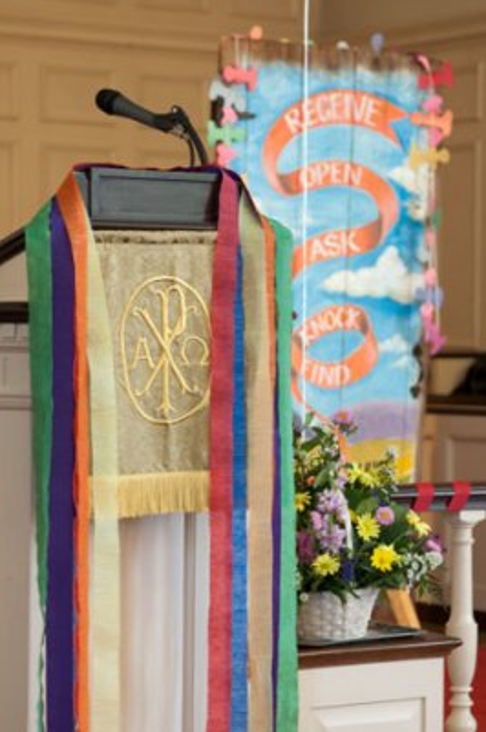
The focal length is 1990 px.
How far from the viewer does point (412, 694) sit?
4247mm

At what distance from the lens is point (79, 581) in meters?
3.37

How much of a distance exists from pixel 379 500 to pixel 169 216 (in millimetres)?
1098

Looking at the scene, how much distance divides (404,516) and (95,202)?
1223mm

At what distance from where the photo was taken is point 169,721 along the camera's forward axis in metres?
3.57

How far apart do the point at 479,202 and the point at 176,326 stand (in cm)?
627

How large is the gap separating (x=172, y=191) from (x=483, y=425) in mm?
4488

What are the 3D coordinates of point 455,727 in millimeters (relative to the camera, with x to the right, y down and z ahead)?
(485, 822, 4515)

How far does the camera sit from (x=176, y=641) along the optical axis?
3581mm

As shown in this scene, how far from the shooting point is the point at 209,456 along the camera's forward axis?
3516 mm

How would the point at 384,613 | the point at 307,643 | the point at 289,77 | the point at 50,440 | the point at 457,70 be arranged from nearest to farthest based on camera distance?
the point at 50,440
the point at 307,643
the point at 289,77
the point at 384,613
the point at 457,70

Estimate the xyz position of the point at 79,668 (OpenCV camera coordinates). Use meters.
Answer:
(-0.28, 0.51, 3.39)

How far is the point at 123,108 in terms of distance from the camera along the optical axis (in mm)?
3430

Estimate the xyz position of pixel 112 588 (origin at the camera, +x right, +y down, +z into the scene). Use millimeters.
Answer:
(-223, 379, 3408)

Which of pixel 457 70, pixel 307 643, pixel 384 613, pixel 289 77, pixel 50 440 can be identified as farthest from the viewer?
pixel 457 70

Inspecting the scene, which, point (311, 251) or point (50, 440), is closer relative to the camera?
point (50, 440)

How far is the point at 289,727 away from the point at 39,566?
61 cm

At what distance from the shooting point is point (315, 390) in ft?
18.9

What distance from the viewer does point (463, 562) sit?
4.53 meters

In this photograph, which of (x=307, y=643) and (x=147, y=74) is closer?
(x=307, y=643)

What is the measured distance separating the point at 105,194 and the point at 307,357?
7.64 ft

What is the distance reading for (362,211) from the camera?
5.77 m

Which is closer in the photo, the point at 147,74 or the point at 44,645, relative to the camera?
the point at 44,645
